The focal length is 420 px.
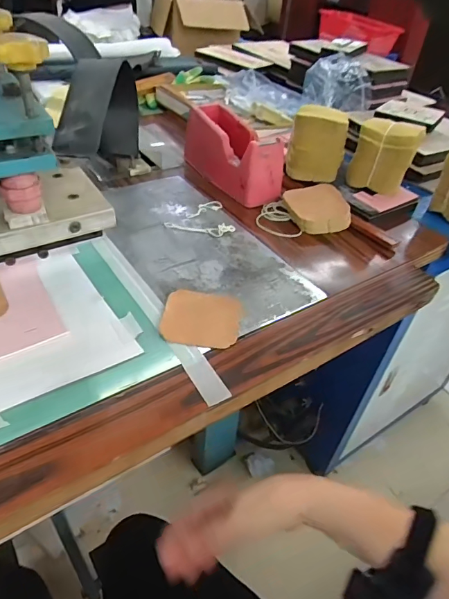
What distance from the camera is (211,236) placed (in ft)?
1.861

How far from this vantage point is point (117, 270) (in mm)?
493

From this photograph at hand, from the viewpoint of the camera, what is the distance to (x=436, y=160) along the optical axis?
2.240ft

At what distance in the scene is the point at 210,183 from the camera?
67.3cm

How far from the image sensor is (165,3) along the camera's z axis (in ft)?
6.554

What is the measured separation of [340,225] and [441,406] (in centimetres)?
104.2

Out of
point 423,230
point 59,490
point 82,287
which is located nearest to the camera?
point 59,490

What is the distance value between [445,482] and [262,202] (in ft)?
3.869

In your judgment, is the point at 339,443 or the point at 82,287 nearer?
the point at 82,287

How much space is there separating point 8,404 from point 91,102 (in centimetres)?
37.1

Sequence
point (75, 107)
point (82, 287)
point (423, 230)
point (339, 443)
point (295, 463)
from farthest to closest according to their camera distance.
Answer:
point (295, 463) → point (339, 443) → point (423, 230) → point (75, 107) → point (82, 287)

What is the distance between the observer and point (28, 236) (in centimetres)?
36.8

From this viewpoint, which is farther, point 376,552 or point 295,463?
point 295,463

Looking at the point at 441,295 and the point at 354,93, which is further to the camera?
the point at 441,295

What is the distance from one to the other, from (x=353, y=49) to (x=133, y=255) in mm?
759

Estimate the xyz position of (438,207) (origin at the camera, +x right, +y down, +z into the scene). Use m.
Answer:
(0.328, -0.141, 0.646)

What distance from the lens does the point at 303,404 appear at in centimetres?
102.1

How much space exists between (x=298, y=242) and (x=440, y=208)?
0.246 metres

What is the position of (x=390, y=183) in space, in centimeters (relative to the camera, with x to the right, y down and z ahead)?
(25.1, -17.5, 63.6)

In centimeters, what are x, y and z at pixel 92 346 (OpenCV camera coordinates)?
(-12.5, 4.4, 40.0)

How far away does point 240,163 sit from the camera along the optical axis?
2.018 feet

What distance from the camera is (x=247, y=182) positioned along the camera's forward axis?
2.000 ft

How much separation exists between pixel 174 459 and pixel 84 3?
1.953 m
